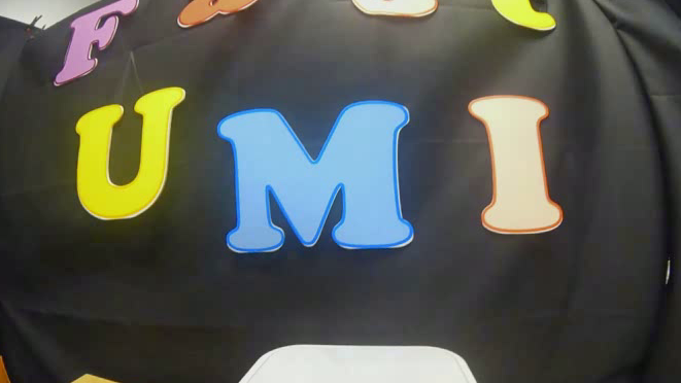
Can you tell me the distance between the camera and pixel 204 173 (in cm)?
58.2

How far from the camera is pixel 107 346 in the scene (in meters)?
0.531

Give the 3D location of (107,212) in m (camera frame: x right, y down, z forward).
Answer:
(-0.471, 0.018, 0.552)

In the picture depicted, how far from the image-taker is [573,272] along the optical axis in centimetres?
51.1

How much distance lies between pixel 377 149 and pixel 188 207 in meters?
0.362

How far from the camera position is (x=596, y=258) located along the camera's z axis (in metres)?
0.508

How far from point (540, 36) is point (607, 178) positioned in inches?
15.28

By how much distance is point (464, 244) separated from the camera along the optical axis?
1.766ft

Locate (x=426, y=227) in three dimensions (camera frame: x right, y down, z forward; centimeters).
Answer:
(14.5, 6.6, 54.7)

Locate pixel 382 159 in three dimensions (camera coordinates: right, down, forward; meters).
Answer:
(0.071, -0.064, 0.564)

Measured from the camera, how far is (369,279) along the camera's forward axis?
544mm

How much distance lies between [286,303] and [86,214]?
482 millimetres

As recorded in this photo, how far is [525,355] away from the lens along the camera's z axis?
0.501 m

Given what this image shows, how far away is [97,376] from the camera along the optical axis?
0.517 m

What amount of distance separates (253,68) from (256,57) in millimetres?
31

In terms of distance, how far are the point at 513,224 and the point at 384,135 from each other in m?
0.290

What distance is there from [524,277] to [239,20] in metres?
0.826

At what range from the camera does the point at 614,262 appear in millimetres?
500
